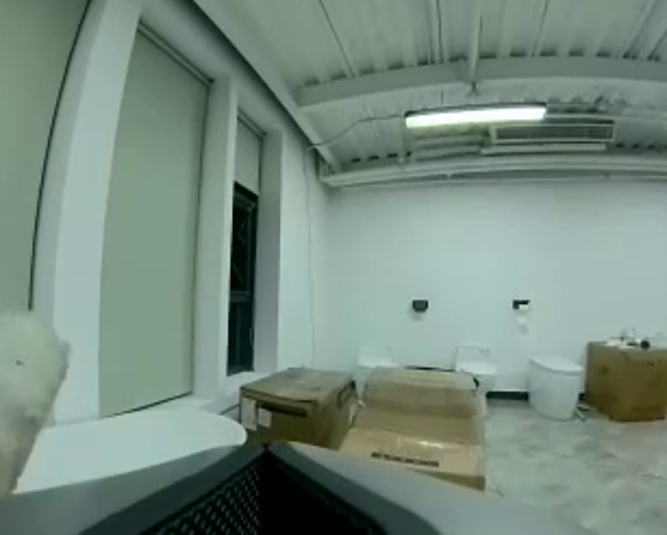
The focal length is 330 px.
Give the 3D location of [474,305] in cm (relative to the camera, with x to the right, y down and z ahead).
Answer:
(148.5, 38.3, 339.1)

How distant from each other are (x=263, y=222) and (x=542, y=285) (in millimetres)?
2853

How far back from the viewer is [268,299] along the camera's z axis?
8.389 feet

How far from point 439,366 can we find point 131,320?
118.89 inches

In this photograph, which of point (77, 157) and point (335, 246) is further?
point (335, 246)

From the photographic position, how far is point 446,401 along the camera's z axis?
1406 millimetres

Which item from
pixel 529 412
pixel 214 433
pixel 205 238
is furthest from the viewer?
pixel 529 412

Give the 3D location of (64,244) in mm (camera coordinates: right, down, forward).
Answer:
(-922, -92, 904)

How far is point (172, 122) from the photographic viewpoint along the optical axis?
5.384ft

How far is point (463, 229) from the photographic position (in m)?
3.508

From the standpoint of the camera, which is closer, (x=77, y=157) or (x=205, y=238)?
(x=77, y=157)

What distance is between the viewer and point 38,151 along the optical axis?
91.7 centimetres

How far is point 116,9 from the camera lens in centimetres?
105.5

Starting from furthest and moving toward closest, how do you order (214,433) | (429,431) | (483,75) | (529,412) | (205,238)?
(529,412) → (483,75) → (205,238) → (429,431) → (214,433)

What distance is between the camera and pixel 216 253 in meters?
1.815

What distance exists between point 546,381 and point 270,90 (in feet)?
11.317

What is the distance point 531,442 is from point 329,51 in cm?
317.4

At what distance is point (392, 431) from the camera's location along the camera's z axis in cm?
133.5

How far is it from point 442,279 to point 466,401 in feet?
7.347

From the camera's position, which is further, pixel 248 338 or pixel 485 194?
pixel 485 194

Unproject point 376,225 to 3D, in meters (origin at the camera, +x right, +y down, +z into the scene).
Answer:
(0.495, -0.479, 3.747)

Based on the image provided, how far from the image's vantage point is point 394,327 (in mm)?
3552

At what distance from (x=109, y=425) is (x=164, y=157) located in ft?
4.438
